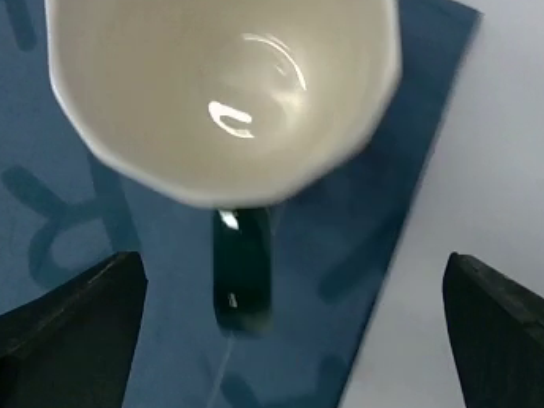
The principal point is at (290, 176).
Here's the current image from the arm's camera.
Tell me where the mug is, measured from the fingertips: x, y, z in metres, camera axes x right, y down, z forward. [-0.018, -0.062, 0.015]
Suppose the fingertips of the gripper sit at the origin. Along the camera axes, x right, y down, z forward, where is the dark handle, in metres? [-0.012, 0.002, 0.006]
